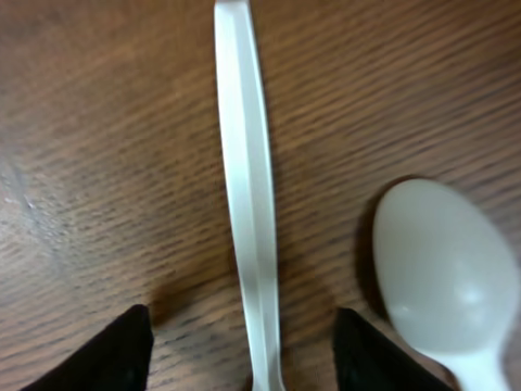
how far is the white plastic utensil near (448, 272) off the gripper centerline, left or right in centimetres? Roughly is fine. 5 centimetres to the right.
